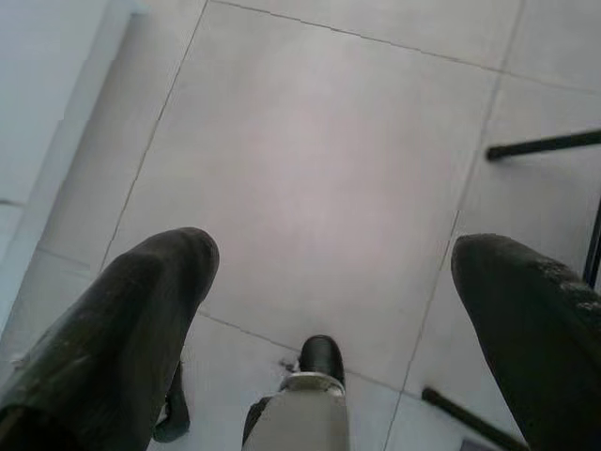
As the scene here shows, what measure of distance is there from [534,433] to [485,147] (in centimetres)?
64.8

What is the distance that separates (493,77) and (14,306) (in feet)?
3.100

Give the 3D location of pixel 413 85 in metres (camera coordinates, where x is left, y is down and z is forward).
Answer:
(-0.195, -0.235, 0.658)

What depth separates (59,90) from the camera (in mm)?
649

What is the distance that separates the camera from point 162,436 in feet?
1.992

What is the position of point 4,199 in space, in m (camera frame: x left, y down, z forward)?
(0.477, -0.034, 0.611)

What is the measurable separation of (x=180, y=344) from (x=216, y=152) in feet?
2.067

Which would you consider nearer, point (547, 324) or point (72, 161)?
point (547, 324)

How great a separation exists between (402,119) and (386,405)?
0.474m

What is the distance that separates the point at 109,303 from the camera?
0.062 m

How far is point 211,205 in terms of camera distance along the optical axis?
677mm

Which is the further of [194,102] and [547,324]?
[194,102]

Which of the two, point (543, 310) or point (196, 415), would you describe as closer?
point (543, 310)

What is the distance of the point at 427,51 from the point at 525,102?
0.187 metres

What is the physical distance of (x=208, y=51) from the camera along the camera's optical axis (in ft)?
2.324

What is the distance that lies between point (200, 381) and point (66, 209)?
39.9 centimetres

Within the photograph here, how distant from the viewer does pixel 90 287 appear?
0.219 ft

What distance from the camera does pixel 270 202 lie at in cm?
66.4

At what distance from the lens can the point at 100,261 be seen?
693 mm

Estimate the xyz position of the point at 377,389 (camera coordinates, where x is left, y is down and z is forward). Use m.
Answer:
(-0.124, 0.273, 0.617)

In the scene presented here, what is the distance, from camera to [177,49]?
0.717m
